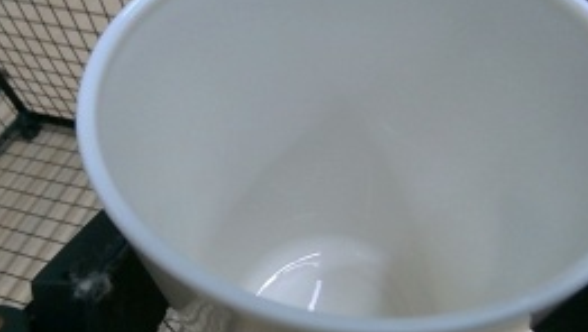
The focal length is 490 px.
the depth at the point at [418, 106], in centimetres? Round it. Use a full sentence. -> Measured from the camera, the point at [418, 106] is 9 centimetres away.
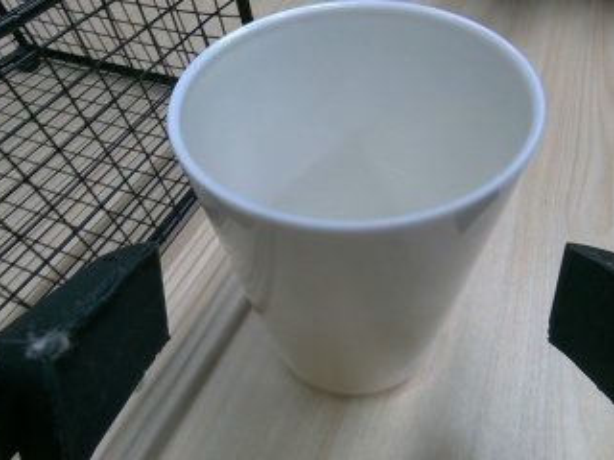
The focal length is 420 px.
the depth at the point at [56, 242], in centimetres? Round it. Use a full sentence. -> Measured from the camera, the point at [56, 242] is 20 centimetres away.
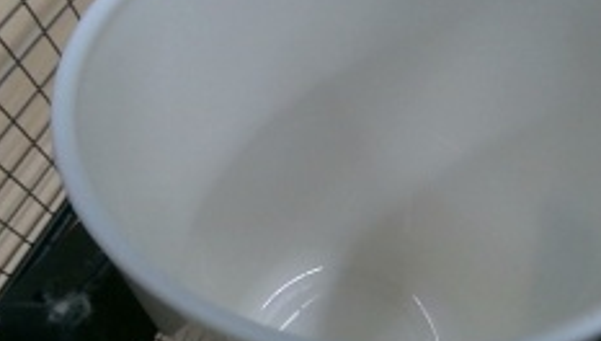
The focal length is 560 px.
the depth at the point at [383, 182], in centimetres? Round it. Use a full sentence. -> Measured from the camera, the point at [383, 182] is 10 centimetres away.
